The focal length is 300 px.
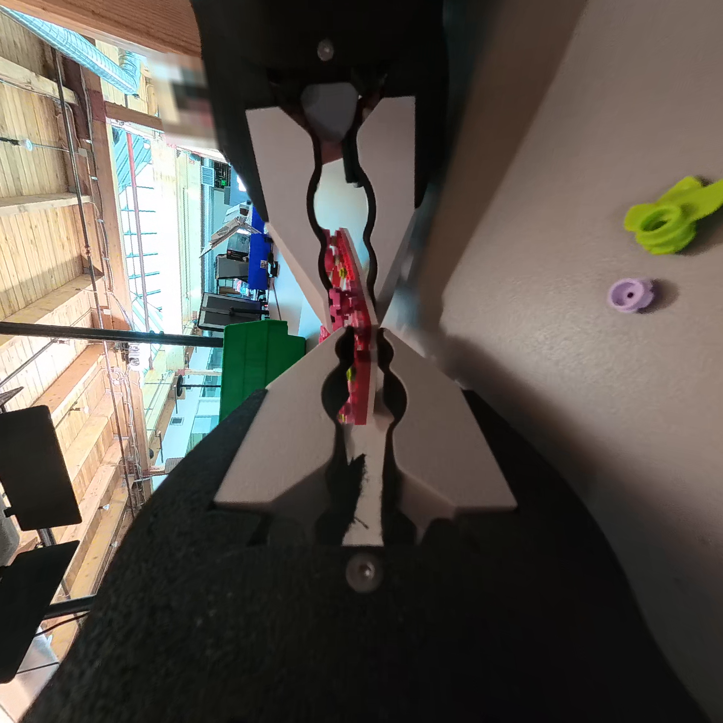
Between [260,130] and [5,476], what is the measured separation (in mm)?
610

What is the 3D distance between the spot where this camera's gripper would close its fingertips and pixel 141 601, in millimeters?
122

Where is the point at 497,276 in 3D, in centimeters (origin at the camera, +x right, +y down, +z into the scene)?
(4.8, -3.0, 10.7)

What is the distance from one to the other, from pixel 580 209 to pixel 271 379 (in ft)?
1.176

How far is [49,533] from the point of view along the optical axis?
3746 mm

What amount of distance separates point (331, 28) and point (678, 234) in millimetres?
127

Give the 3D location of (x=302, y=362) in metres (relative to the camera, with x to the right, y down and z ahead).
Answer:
(-0.021, 0.000, 0.107)

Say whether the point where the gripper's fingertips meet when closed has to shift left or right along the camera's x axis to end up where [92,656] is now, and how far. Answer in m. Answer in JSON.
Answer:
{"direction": "left", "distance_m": 0.039}

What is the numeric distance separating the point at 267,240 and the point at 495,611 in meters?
1.500

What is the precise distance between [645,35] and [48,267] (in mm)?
6207

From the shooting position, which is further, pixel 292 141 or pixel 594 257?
pixel 292 141

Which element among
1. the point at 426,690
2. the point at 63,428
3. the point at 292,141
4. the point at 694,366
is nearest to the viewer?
the point at 426,690

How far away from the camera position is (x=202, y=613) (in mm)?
45

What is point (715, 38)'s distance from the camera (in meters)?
0.059

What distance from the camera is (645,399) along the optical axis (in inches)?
2.59

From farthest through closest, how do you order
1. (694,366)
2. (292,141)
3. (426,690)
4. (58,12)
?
(58,12)
(292,141)
(694,366)
(426,690)

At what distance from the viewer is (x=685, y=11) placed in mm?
63

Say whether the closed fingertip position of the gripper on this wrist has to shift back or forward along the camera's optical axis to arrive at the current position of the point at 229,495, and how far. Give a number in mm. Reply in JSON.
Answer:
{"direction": "back", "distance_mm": 87}

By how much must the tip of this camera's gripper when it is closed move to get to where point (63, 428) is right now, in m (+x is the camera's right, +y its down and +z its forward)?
(-4.664, 1.061, 4.594)

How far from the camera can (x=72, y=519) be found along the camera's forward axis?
502 mm

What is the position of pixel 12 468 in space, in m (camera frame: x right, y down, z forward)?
(-0.492, 0.151, 0.428)

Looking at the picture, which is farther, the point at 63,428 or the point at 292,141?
the point at 63,428

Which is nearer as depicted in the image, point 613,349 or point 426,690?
point 426,690

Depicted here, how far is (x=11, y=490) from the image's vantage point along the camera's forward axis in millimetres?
439

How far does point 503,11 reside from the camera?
110 millimetres

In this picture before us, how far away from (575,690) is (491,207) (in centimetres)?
12.4

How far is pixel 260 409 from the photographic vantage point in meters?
0.088
